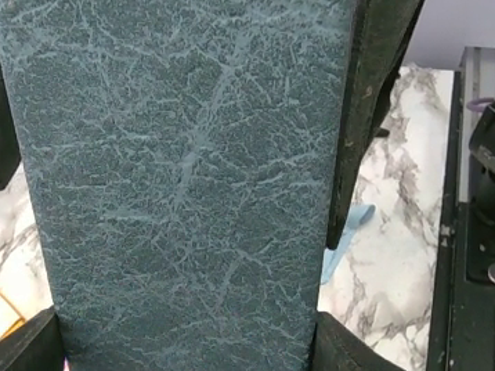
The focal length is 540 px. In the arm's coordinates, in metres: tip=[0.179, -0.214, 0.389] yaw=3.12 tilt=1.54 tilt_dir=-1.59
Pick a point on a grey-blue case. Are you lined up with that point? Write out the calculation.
Grey-blue case: at (174, 49)
Going straight down, the gripper lands at: (187, 324)
Gap right in the picture ≈ 0.011 m (measured parallel to the ground, though from here the point appears left of the landing spot)
Gap up in the picture ≈ 0.011 m
Picture right, in the arm's axes = (cos(yaw), sin(yaw)) = (cos(3.12), sin(3.12)) = (-1.000, 0.022)
Picture up, in the arm's axes = (-sin(yaw), cos(yaw)) = (-0.022, -1.000)
Move = gap right * picture right + gap up * picture up = 0.011 * (-1.000, 0.022) + 0.011 * (-0.022, -1.000) = (-0.011, -0.011) m
New position = tip + move = (0.179, -0.214) + (-0.011, -0.011) = (0.168, -0.225) m
Length of the move = sqrt((-0.011)^2 + (-0.011)^2) = 0.016 m
Lined up (within 0.02 m)? 0.016 < 0.02, so yes
